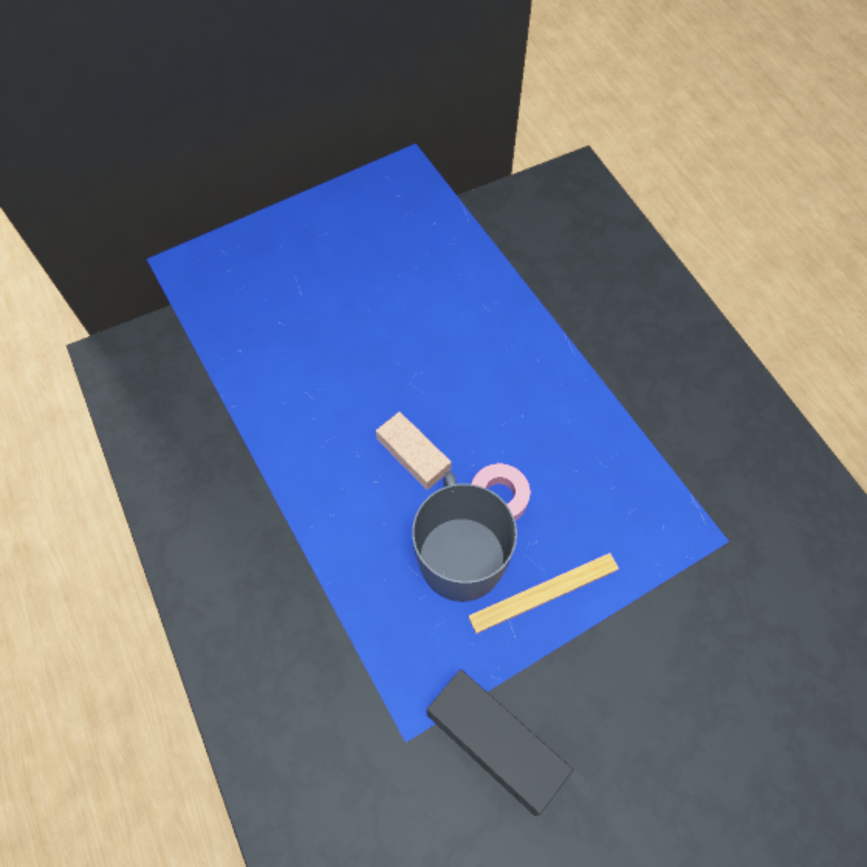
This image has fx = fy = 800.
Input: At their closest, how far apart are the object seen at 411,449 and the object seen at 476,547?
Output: 21 mm
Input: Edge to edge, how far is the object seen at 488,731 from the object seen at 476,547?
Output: 69 mm
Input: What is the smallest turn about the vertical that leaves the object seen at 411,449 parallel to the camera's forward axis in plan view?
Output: 43 deg
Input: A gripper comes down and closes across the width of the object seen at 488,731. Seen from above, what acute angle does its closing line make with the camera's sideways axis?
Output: 48 deg
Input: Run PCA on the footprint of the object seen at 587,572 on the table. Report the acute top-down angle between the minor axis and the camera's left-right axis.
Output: 66 deg
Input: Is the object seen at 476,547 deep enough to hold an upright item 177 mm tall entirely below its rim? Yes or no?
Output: no
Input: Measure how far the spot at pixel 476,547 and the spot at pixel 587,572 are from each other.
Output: 116 mm
